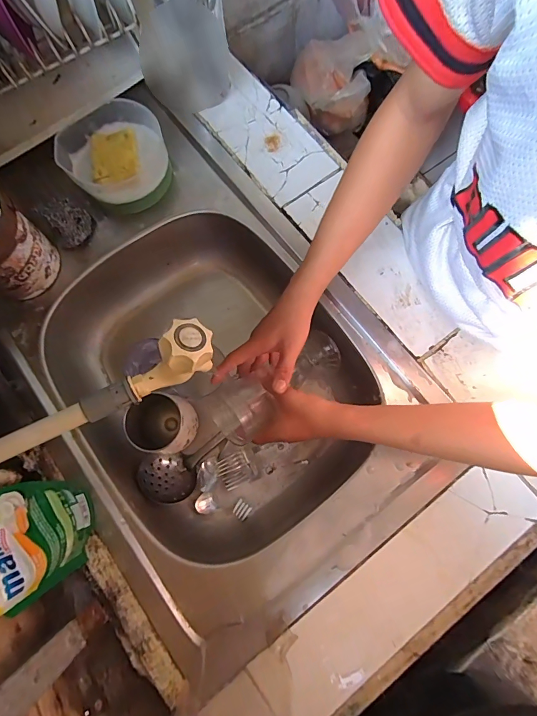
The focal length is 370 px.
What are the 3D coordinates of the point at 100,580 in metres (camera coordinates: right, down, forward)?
(-0.207, 0.274, 0.450)

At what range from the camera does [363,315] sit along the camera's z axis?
512 mm

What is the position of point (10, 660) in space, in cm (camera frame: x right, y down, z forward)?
(-24.1, 28.2, 34.2)

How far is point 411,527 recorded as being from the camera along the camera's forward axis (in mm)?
451

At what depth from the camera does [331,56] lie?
2.921ft

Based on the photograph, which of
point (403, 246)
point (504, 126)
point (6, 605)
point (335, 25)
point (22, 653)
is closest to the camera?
point (504, 126)

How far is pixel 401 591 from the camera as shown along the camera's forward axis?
437mm

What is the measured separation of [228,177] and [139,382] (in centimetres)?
37.1

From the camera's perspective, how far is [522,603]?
1.928ft

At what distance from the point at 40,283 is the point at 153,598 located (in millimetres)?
449

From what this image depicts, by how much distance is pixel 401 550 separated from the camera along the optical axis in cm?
44.4

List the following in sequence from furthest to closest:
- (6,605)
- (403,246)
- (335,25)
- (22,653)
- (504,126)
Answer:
1. (335,25)
2. (403,246)
3. (22,653)
4. (6,605)
5. (504,126)

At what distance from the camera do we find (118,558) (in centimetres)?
45.3

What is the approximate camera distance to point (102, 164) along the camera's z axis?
542 mm

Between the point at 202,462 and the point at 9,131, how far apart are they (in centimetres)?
60.4

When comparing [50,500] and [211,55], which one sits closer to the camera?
[50,500]

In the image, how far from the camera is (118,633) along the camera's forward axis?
43.8cm

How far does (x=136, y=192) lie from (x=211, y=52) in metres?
0.237

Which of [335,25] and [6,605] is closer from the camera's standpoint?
[6,605]

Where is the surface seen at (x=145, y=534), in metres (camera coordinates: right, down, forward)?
(-0.155, 0.223, 0.462)

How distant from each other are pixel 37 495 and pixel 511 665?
2.369 ft

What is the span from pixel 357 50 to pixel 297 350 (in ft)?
2.720

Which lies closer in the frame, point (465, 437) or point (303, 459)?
point (465, 437)
